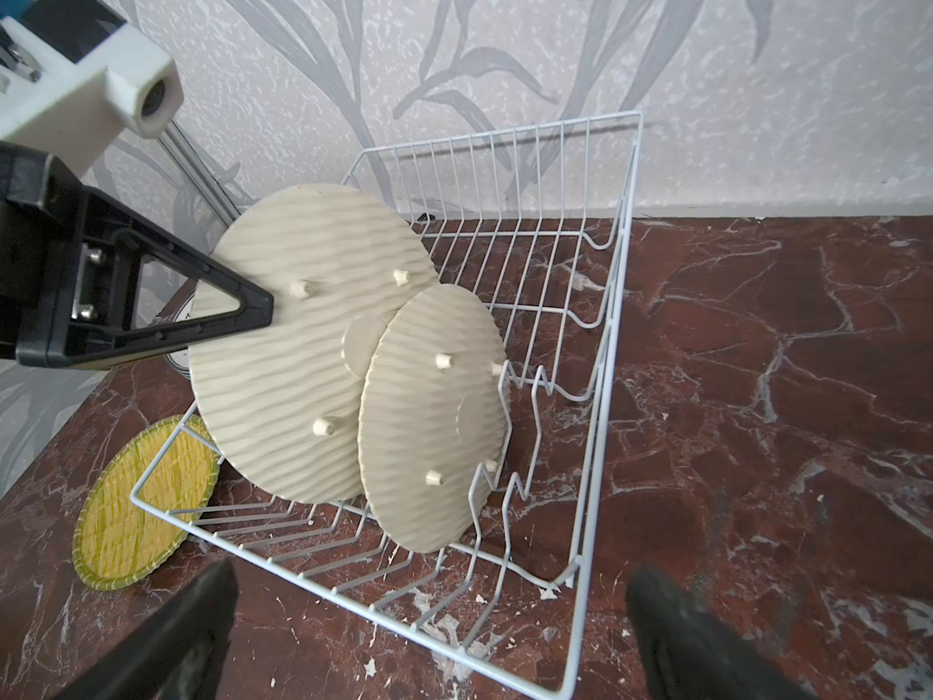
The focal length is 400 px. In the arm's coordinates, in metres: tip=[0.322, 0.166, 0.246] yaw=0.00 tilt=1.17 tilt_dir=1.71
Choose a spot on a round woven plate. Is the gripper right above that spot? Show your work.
Round woven plate: pixel (279, 377)
Spot straight below the gripper: (537, 660)
Gap right in the image ≈ -0.092 m
Gap up in the image ≈ 0.098 m
Image right, in the arm's axes = (cos(yaw), sin(yaw)) = (cos(0.00), sin(0.00)) = (1.000, 0.000)
Image up, in the arm's axes = (-sin(yaw), cos(yaw)) = (0.000, 1.000)
Move = gap right · image right + gap up · image up = -0.092 · (1.000, 0.000) + 0.098 · (0.000, 1.000) = (-0.092, 0.098) m
New position = tip + move = (0.322, 0.166) + (-0.092, 0.098) = (0.230, 0.264) m
Length of the move = √((-0.092)² + 0.098²) = 0.134 m
Lined up (within 0.02 m)? 0.134 ≥ 0.02, so no
